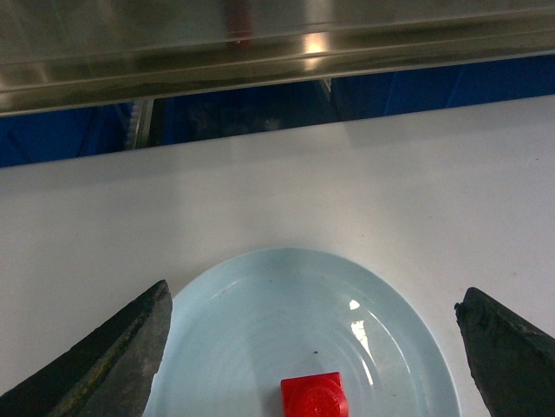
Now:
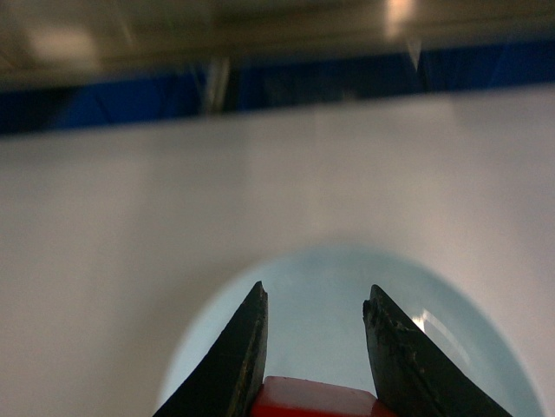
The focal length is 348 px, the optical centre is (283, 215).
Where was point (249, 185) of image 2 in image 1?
[175, 205]
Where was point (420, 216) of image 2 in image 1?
[323, 221]
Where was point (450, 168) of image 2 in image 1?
[346, 180]
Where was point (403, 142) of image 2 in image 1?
[308, 161]
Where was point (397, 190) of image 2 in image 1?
[304, 201]
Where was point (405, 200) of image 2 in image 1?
[311, 209]
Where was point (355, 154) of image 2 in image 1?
[268, 173]
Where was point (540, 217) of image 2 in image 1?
[415, 215]
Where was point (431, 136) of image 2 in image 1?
[330, 155]
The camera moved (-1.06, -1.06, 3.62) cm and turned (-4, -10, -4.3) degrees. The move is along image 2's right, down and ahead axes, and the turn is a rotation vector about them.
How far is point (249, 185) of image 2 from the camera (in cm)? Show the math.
In image 1: (175, 205)
Lens distortion: small
Without the rotation = (175, 205) rotated by (4, 10, 4.3) degrees = (240, 176)
Disparity in x = 240 - 249 = -9 px, too small to triangulate
Depth ≈ 25.1 cm
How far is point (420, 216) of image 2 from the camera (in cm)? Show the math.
In image 1: (323, 221)
Lens distortion: small
Without the rotation = (323, 221) rotated by (4, 10, 4.3) degrees = (387, 202)
Disparity in x = 387 - 420 = -33 px
Pixels from centre = 387 - 283 = 104 px
Depth = (focal length * move right - pixels from centre * move ahead) / disparity = (348 * (-1.06) - 104 * 3.62) / (-33) = (-368.88 - 376.48) / (-33) = -745.36 / (-33) = 22.6 cm
